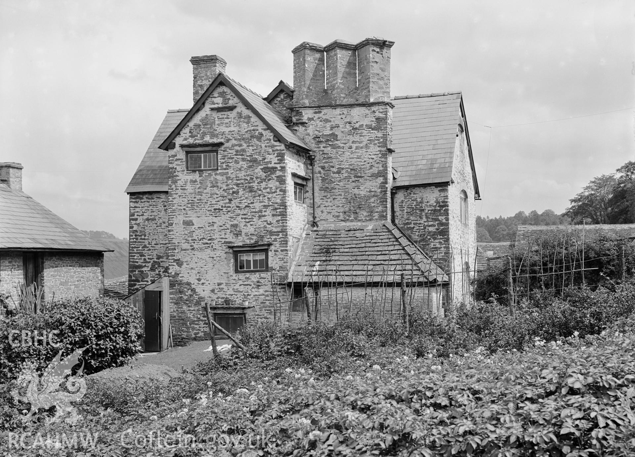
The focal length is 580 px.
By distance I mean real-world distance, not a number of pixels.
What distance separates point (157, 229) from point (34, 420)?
12798mm

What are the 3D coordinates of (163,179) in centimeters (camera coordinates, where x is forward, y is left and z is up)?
(2225, 595, 190)

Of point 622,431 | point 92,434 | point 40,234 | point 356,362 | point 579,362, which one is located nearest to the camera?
point 622,431

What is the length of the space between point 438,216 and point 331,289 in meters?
4.94

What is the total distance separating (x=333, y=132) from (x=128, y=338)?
9522mm

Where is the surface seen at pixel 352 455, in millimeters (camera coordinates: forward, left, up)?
(5980, -362, -2358)

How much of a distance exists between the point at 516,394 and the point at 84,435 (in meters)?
5.85

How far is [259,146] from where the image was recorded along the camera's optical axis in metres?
18.4

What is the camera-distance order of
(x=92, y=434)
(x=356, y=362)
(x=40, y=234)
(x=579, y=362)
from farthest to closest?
1. (x=40, y=234)
2. (x=356, y=362)
3. (x=92, y=434)
4. (x=579, y=362)

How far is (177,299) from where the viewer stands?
18.9m

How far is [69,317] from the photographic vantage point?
14000 millimetres

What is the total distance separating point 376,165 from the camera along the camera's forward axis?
63.5 feet

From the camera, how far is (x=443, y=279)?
17016mm

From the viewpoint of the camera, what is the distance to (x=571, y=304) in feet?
42.7

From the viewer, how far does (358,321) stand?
14094mm

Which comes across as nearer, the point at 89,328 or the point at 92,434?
the point at 92,434

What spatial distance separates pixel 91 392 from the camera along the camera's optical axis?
10.6m

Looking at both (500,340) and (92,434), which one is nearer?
(92,434)

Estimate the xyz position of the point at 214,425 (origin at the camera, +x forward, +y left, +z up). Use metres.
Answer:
(7.28, 1.31, -2.50)

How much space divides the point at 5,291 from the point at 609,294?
60.6ft

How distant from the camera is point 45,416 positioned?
9875mm

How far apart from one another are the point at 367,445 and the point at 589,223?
2113 inches

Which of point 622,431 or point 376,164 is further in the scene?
point 376,164
